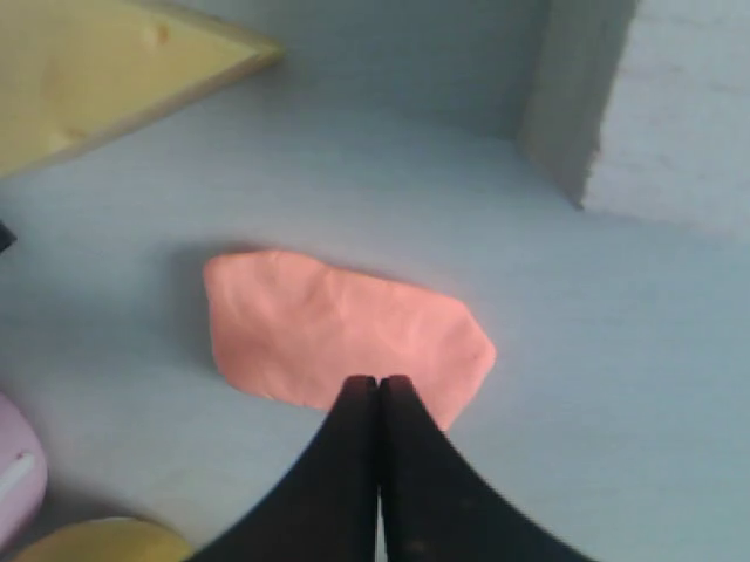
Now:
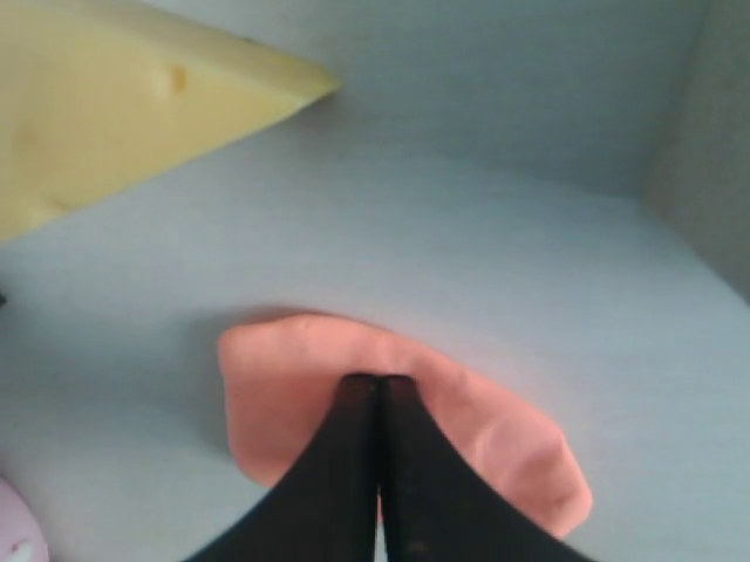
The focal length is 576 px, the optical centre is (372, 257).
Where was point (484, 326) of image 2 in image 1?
[407, 250]
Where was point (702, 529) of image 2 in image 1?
[565, 401]
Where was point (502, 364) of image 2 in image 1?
[420, 278]
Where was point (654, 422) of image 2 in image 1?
[522, 317]
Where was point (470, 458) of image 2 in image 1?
[401, 347]
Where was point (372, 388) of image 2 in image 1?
on the gripper
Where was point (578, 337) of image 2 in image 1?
[467, 257]
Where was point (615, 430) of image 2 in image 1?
[497, 324]
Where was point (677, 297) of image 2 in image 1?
[527, 227]
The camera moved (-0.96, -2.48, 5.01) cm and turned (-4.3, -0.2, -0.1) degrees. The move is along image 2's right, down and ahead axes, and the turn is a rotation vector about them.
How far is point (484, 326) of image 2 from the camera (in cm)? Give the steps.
Same point in image 1: (407, 250)
Lens distortion: small
Corrected for the turn = (407, 250) rotated by (4.3, 0.2, 0.1) degrees = (409, 207)
Shift in y = 207 - 326 = -119 px
Pixels from centre = 207 - 257 = -50 px
Depth = (focal length · move down - pixels from centre · move ahead) / shift = (576 · (-2.48) - (-50) · 5.01) / (-119) = (-1428.48 - (-250.5)) / (-119) = -1177.98 / (-119) = 9.9 cm
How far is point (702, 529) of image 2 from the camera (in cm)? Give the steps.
Same point in image 1: (565, 401)
Lens distortion: small
Corrected for the turn = (565, 401) rotated by (4.3, 0.2, 0.1) degrees = (564, 356)
Shift in y = 356 - 529 = -173 px
Pixels from centre = 356 - 257 = 99 px
Depth = (focal length · move down - pixels from centre · move ahead) / shift = (576 · (-2.48) - 99 · 5.01) / (-173) = (-1428.48 - 495.99) / (-173) = -1924.47 / (-173) = 11.1 cm
